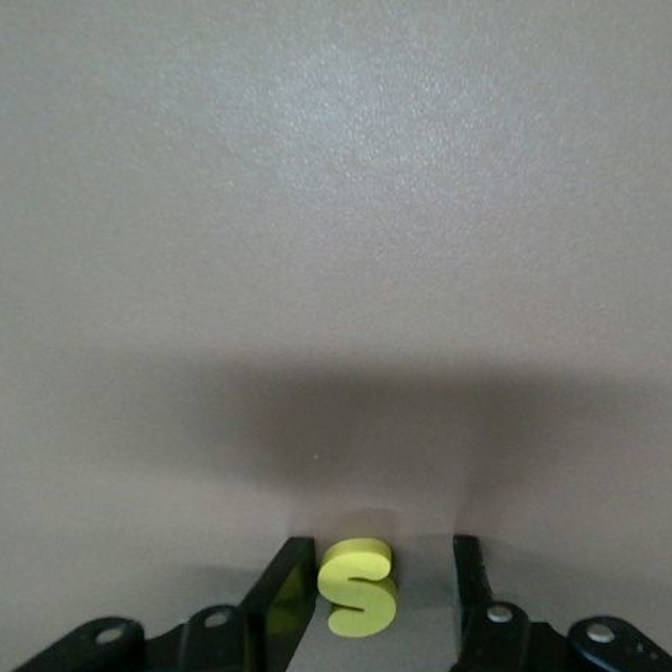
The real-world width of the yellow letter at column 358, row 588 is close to 2 cm.
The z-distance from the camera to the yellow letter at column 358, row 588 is 15 cm.
